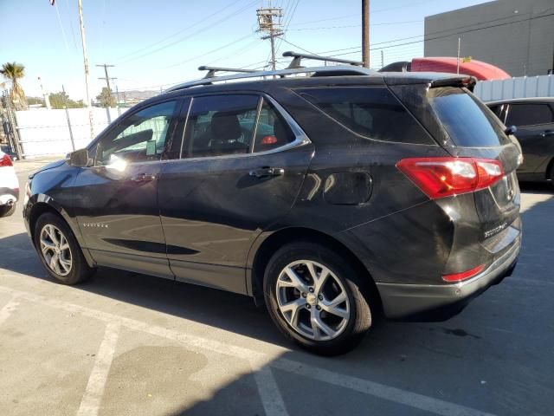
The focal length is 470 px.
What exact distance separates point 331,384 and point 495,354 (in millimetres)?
1135

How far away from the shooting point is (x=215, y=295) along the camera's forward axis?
14.5 ft

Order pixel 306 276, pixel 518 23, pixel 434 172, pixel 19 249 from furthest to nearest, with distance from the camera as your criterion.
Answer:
pixel 518 23, pixel 19 249, pixel 306 276, pixel 434 172

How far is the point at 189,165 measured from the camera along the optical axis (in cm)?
358

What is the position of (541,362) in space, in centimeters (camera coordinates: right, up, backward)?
(167, -98, -298)

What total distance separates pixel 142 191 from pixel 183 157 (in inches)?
19.0

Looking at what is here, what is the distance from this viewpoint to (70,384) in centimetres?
305

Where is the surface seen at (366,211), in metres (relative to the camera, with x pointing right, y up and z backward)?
(0.52, -0.02, -2.76)

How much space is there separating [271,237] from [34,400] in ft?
5.84

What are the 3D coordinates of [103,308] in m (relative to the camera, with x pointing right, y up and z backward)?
(-1.57, -0.90, -4.26)

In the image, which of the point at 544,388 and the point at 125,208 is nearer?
the point at 544,388

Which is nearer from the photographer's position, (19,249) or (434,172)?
(434,172)

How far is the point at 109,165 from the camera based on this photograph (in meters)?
4.16

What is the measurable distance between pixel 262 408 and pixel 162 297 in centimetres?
205

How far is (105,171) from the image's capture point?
13.7 feet

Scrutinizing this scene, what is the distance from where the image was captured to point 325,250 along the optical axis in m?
2.96

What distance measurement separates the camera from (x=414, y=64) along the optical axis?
2053 centimetres

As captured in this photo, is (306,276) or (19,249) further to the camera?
(19,249)

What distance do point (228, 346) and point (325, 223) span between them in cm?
125

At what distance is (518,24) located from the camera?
43.9 m

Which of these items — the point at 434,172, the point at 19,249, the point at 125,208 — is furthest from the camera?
the point at 19,249

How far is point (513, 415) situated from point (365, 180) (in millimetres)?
1483

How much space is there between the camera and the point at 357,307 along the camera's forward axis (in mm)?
2924
